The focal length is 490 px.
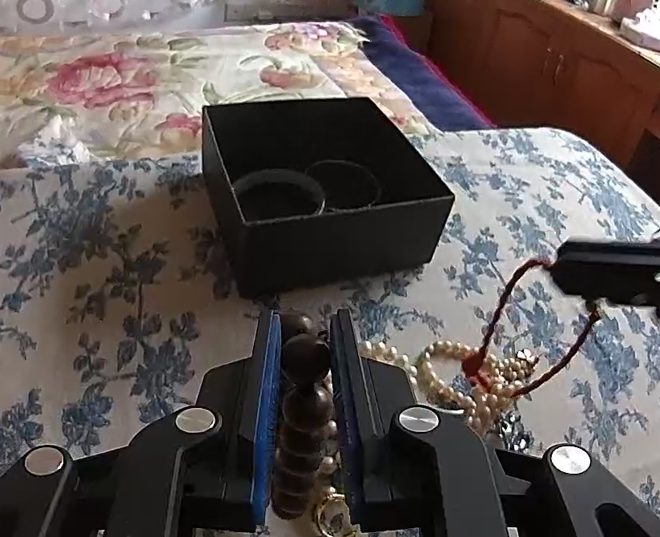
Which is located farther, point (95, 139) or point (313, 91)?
point (313, 91)

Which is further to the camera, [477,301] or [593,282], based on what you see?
[477,301]

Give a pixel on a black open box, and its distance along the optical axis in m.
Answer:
[348,235], 0.268 m

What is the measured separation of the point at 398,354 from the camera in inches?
10.58

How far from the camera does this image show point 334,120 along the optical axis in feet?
1.161

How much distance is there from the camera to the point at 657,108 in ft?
3.628

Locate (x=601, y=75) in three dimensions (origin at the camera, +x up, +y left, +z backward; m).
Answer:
(0.552, -0.833, -1.248)

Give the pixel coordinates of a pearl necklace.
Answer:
(456, 371)

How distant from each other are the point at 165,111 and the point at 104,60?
0.331 m

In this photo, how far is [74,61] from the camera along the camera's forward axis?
3.464ft

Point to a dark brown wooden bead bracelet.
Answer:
(303, 411)

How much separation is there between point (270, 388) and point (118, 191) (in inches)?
11.02

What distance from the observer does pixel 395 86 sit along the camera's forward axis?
118.8 centimetres

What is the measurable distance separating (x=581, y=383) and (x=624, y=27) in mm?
1419

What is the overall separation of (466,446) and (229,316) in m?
0.208

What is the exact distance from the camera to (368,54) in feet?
4.331

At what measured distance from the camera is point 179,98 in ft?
3.259

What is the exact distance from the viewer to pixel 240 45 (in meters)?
1.226

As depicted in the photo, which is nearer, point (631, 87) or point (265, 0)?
point (631, 87)

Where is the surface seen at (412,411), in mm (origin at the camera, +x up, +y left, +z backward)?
(-26, -15, -84)
